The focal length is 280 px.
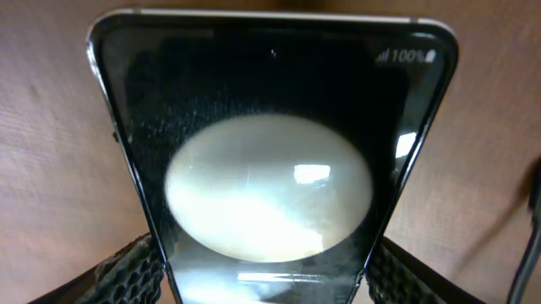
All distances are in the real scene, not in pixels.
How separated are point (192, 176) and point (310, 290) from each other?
6.0 cm

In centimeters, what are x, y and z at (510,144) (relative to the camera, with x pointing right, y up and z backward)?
(10.3, 0.4, -11.6)

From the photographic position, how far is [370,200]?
74 mm

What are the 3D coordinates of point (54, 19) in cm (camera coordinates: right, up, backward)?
(-7.4, 4.6, -9.2)

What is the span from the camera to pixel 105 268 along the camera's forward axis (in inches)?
2.61

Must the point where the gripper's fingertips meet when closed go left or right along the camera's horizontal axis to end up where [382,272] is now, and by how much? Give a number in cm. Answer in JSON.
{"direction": "right", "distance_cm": 3.6}

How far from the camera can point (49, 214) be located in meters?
0.13

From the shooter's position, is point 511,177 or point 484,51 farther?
point 511,177

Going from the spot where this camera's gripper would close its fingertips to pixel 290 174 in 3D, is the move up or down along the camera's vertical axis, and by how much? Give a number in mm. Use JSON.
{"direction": "up", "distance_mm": 28}

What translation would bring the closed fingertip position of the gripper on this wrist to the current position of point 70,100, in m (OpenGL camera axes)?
(-0.077, 0.054, -0.011)

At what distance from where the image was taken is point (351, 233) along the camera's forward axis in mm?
80

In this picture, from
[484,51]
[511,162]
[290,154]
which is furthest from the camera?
[511,162]

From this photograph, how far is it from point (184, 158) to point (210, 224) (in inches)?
0.89

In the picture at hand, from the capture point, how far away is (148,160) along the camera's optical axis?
0.225 ft

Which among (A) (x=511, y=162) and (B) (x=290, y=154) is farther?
(A) (x=511, y=162)

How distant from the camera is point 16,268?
153mm

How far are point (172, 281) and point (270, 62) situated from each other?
8.2 centimetres

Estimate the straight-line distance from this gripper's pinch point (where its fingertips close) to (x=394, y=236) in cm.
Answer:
8.0

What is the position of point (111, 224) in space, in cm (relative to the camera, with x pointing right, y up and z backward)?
(-8.1, -3.6, -13.7)

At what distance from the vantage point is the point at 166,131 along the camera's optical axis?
0.06 meters

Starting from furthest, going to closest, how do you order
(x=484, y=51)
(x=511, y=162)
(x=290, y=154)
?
(x=511, y=162), (x=484, y=51), (x=290, y=154)

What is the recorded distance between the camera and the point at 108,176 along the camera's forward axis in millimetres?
123

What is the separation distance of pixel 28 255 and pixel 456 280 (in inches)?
9.56

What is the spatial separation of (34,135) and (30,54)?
3.4 cm

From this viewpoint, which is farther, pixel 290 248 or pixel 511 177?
pixel 511 177

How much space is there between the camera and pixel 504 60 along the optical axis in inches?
3.93
